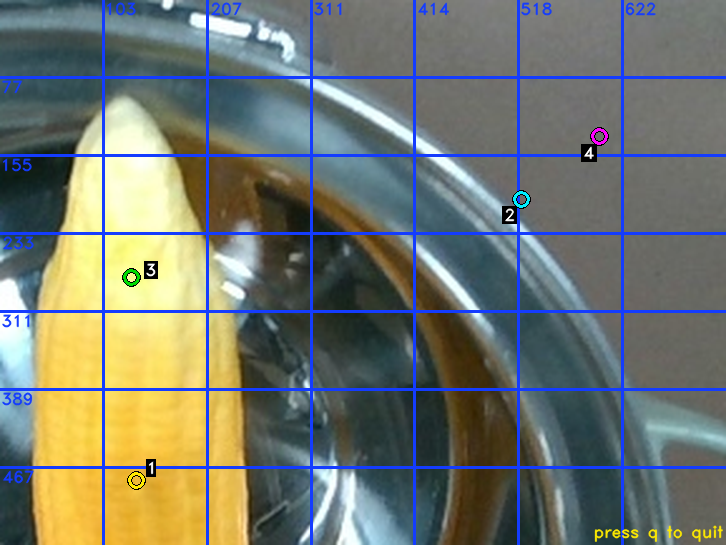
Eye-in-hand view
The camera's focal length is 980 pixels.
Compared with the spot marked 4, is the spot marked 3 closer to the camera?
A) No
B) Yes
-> B)
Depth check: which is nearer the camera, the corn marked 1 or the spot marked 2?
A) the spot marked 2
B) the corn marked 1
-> B)
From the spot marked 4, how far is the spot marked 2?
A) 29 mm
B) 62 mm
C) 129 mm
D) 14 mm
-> A)
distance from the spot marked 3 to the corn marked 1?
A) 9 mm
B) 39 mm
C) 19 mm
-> B)
